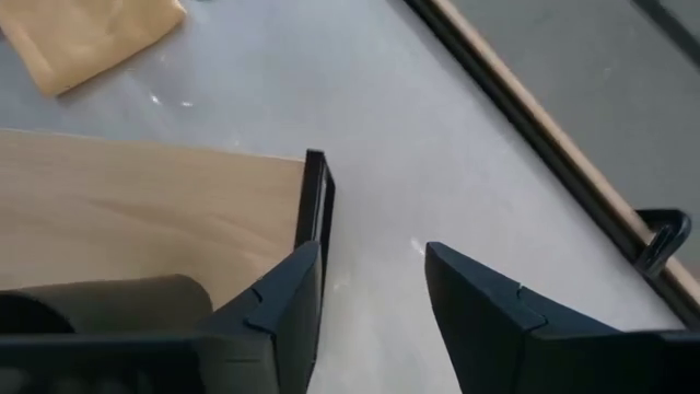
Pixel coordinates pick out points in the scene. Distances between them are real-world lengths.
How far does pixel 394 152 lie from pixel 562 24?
1.297 metres

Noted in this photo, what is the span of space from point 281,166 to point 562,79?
1372 mm

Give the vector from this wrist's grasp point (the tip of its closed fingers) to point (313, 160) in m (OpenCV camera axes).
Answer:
(-0.034, -0.043, 0.124)

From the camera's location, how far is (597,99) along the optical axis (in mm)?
1267

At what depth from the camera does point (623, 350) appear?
0.139 feet

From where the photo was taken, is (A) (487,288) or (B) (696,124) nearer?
(A) (487,288)

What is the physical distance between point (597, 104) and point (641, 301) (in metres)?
1.148

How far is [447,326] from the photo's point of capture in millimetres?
91

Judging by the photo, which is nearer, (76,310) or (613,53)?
(76,310)

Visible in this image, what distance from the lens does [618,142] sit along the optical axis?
4.103ft

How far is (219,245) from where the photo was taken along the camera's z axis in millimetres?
262

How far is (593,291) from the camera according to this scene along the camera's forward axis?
1.267 ft

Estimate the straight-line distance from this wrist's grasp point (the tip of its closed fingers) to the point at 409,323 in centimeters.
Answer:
31.3

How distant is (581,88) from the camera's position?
1.274 m

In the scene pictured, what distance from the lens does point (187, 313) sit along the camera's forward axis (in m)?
0.218

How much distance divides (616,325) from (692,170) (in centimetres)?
126.5

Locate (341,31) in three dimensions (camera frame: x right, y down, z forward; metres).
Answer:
(-0.009, -0.204, 0.435)

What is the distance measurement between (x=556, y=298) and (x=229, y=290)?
344 mm

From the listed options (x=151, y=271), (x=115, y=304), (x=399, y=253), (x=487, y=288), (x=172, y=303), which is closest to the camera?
(x=487, y=288)

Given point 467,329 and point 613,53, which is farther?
point 613,53

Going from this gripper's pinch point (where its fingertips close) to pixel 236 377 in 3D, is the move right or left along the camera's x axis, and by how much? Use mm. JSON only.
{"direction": "left", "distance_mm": 23}

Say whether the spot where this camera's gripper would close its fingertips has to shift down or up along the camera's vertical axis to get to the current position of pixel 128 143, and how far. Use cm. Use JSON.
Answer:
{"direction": "up", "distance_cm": 6.0}

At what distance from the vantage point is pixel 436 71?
1.388ft

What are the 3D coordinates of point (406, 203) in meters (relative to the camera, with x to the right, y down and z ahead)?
(0.066, 0.007, 0.407)

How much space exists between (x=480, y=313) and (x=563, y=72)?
4.932 ft

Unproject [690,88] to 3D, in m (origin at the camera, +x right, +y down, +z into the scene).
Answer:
(1.220, -0.389, 1.256)

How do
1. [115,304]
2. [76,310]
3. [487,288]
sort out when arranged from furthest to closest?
[115,304] > [76,310] > [487,288]
